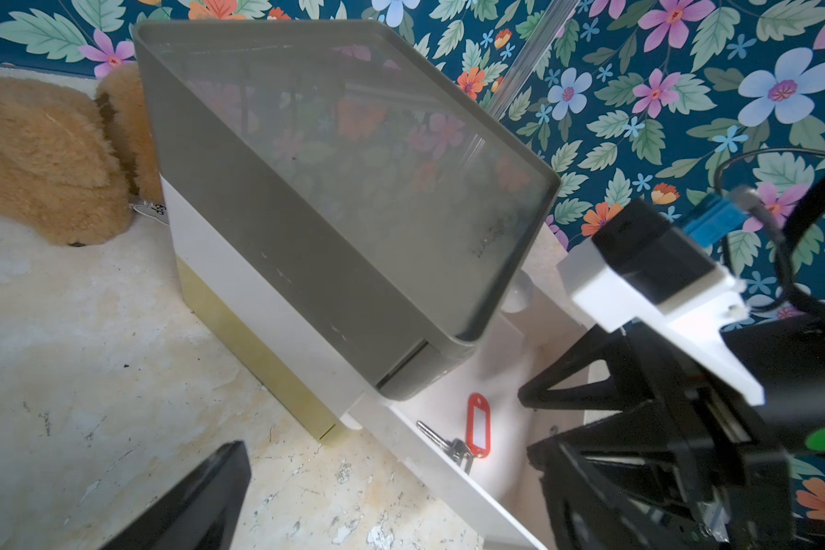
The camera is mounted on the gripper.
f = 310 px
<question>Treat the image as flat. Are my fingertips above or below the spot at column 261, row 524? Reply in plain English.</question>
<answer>The fingertips appear above the spot at column 261, row 524 in the image.</answer>
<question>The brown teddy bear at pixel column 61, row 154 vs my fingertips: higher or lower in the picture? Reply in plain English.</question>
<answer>In the picture, the brown teddy bear at pixel column 61, row 154 appears higher than the fingertips.</answer>
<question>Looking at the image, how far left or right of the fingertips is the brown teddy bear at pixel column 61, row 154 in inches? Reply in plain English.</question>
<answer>The left/right gap between the gripper fingers and the brown teddy bear at pixel column 61, row 154 measures 9.0 in left.</answer>
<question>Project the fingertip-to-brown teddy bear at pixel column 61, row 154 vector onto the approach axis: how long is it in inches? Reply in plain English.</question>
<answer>Looking down the gripper's axis, the fingertips are behind the brown teddy bear at pixel column 61, row 154 by 6.4 in.</answer>
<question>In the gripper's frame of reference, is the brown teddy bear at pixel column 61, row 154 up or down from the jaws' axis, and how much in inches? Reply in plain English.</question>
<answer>In the wrist camera image, the vertical offset of the brown teddy bear at pixel column 61, row 154 from the gripper's pointing line is 2.6 in up.</answer>
